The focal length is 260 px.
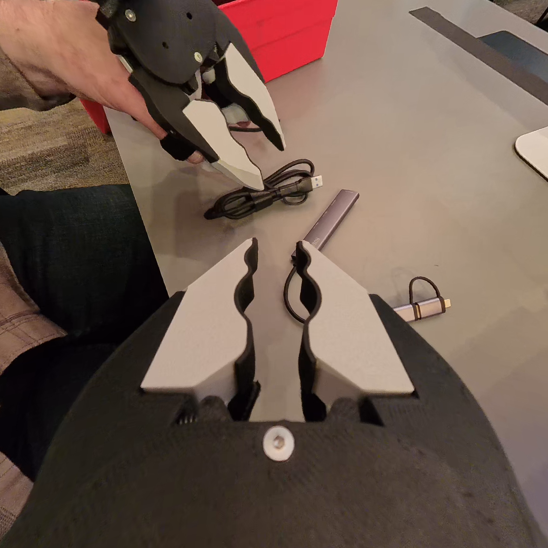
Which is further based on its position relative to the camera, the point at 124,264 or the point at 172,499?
the point at 124,264

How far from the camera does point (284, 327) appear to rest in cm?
23.0

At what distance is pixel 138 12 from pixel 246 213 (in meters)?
0.16

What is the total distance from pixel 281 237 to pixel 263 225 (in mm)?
25

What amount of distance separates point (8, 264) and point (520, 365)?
48.5 centimetres

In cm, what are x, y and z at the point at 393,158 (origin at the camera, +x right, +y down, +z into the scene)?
(15.1, -14.8, 31.5)

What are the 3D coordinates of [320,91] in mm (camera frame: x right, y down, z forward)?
(69, -272, 369)

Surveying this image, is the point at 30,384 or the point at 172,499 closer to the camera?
the point at 172,499

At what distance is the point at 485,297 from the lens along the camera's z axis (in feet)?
0.79

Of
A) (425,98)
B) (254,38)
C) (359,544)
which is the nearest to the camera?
(359,544)

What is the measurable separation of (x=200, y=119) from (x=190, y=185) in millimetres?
116

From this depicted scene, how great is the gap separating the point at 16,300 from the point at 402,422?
0.33 meters

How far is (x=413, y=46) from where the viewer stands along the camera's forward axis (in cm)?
42.1

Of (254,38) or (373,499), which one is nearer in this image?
(373,499)

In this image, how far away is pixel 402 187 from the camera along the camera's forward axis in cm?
29.6

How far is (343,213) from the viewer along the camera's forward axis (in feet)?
0.87

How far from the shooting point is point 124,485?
0.05 metres

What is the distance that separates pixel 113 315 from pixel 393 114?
1.498 feet

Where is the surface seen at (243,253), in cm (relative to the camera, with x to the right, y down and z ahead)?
(-1.4, -1.0, 11.7)

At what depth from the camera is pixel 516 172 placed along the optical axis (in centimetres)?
30.6

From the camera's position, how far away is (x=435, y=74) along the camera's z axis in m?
0.39

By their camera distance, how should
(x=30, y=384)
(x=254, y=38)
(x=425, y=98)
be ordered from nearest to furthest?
(x=30, y=384), (x=254, y=38), (x=425, y=98)

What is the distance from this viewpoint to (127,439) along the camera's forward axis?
55 millimetres
